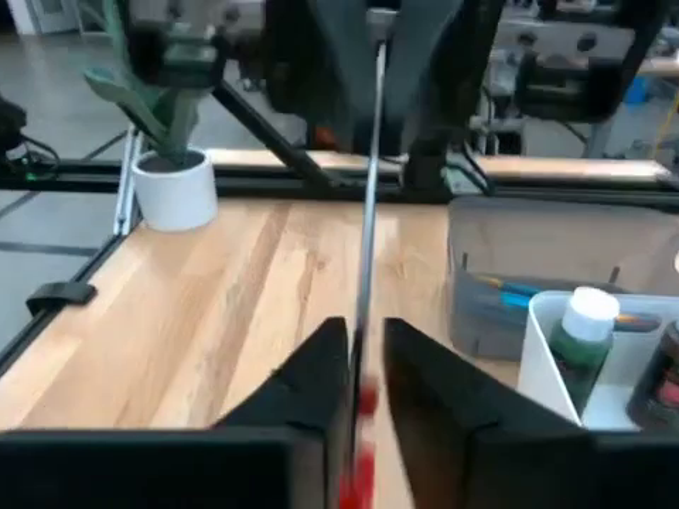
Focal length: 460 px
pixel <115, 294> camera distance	44.1 centimetres
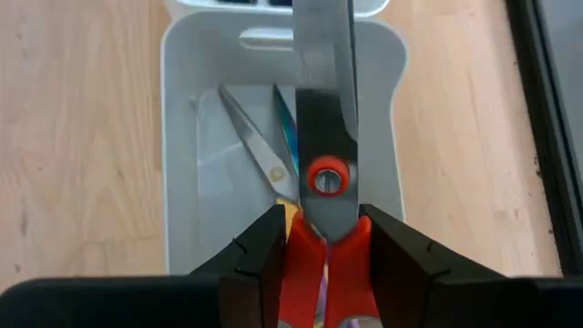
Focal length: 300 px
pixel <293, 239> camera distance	8.2 centimetres
